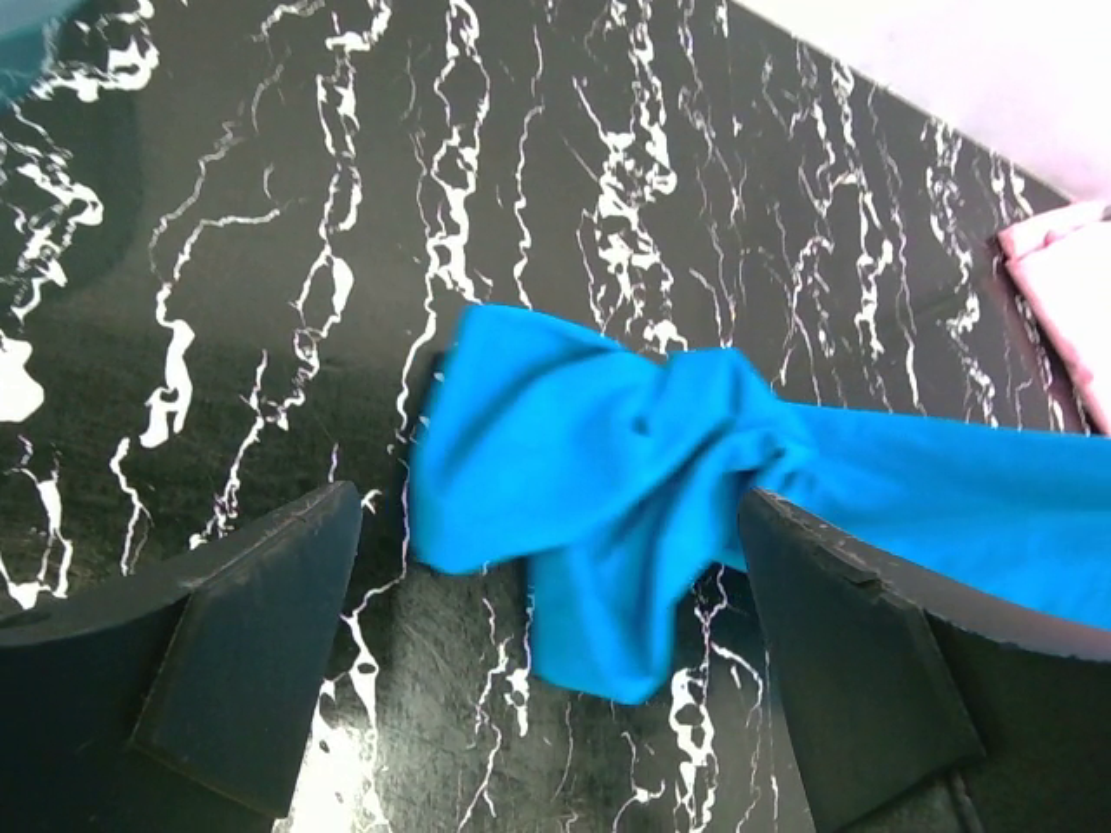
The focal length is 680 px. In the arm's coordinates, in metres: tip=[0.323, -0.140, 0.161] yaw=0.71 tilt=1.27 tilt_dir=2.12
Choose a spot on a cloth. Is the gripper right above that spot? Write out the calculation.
Cloth: at (580, 459)
Going straight down, the gripper lands at: (376, 587)
Error right in the image ≈ 0.067 m
Error up in the image ≈ 0.052 m
Image right, in the arm's axes = (cos(yaw), sin(yaw)) = (cos(0.71), sin(0.71)) = (0.758, 0.652)
Image up, in the arm's axes = (-sin(yaw), cos(yaw)) = (-0.652, 0.758)
Move = error right × image right + error up × image up = 0.067 × (0.758, 0.652) + 0.052 × (-0.652, 0.758) = (0.017, 0.083) m
Target = tip + move = (0.323, -0.140) + (0.017, 0.083) = (0.340, -0.057) m
Distance to move = √(0.017² + 0.083²) = 0.085 m
Lined up (within 0.02 m)? 0.085 ≥ 0.02, so no
